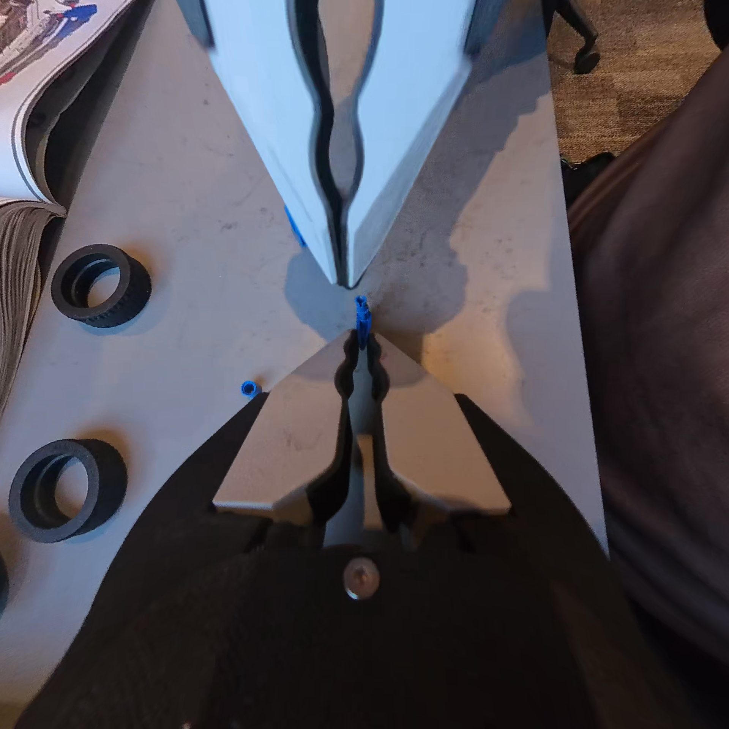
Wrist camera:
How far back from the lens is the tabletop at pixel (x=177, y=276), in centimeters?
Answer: ~16.9 centimeters.
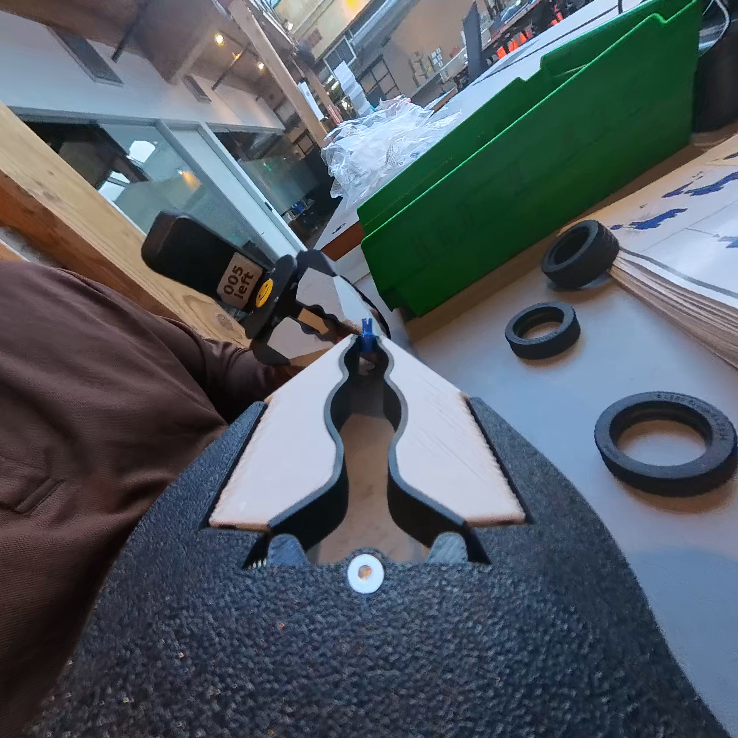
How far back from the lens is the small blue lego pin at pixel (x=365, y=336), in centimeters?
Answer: ~14.1 centimeters.
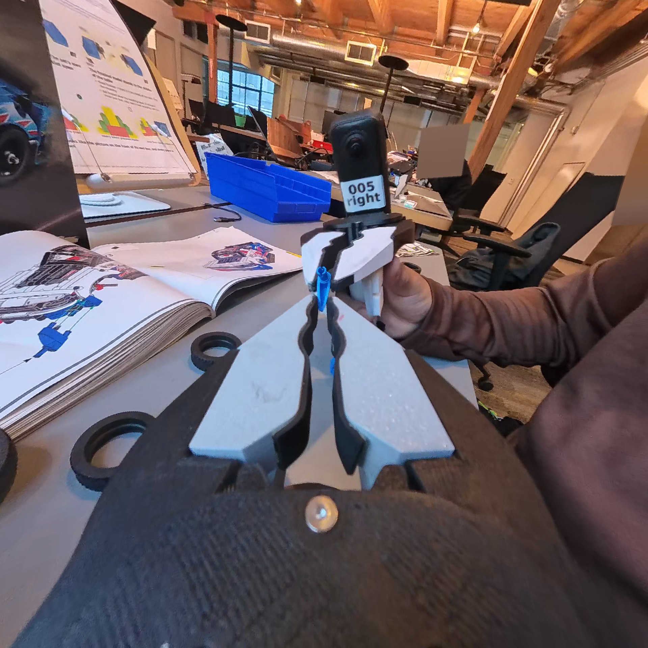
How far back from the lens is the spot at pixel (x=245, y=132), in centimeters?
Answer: ~316.2 centimeters.
